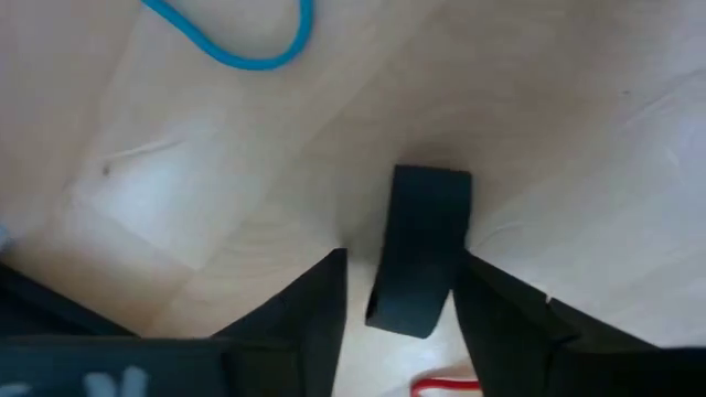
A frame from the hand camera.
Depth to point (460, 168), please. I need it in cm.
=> Point (460, 168) sits about 8.4 cm away.
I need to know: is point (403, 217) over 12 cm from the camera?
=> No
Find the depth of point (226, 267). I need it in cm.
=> I'd estimate 11.3 cm.
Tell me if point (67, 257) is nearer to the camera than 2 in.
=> No
